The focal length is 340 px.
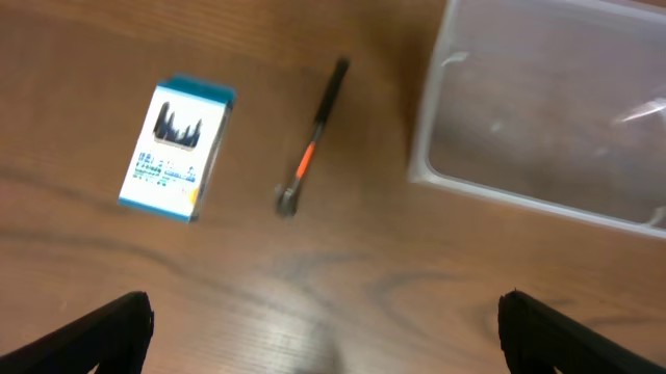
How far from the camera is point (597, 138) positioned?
1.212ft

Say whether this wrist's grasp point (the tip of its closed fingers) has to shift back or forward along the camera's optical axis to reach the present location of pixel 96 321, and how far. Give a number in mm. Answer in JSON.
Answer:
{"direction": "back", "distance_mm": 23}

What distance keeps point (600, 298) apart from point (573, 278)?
3.4 cm

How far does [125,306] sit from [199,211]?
0.292m

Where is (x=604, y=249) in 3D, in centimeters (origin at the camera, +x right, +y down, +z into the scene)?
(28.9, 6.7, 35.8)

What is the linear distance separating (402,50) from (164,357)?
1.366 feet

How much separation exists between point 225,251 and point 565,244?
362mm

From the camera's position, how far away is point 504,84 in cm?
37.6

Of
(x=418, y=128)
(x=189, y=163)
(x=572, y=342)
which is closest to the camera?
(x=572, y=342)

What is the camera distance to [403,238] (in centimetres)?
35.8

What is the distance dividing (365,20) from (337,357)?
37.0 cm

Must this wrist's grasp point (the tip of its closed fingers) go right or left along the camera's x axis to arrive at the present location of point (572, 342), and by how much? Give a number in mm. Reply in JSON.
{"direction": "right", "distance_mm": 50}

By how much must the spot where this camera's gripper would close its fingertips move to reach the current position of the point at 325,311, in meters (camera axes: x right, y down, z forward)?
(-0.009, 0.094, 0.254)

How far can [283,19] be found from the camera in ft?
1.261

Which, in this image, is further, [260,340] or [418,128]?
[418,128]

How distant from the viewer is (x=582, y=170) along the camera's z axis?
366 millimetres

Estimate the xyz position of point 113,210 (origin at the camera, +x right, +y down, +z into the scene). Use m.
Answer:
(-0.236, 0.024, 0.358)

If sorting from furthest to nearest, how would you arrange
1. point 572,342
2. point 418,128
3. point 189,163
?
point 418,128
point 189,163
point 572,342

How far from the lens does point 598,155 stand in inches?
14.47

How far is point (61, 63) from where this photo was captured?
0.375m

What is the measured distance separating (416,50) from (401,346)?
1.058 feet

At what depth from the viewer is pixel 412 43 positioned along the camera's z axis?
1.255 feet

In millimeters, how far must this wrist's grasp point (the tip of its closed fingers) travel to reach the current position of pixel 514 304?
49

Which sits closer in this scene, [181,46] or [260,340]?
[260,340]

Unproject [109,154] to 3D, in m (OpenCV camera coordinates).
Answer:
(-0.245, -0.036, 0.365)

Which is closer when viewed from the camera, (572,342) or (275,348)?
(572,342)

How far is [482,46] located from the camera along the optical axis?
381 mm
